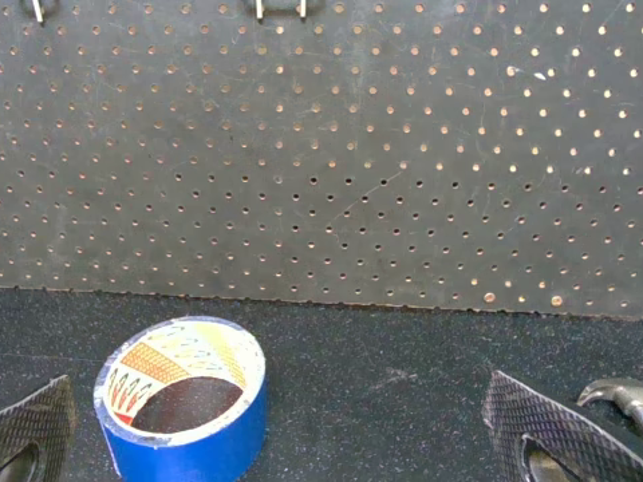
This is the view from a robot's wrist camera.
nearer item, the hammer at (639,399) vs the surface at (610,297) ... hammer at (639,399)
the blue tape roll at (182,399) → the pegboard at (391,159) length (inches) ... 8.5
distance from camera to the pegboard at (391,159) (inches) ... 12.5
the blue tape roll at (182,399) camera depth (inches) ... 10.7
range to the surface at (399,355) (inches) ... 12.4
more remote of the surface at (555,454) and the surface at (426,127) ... surface at (426,127)
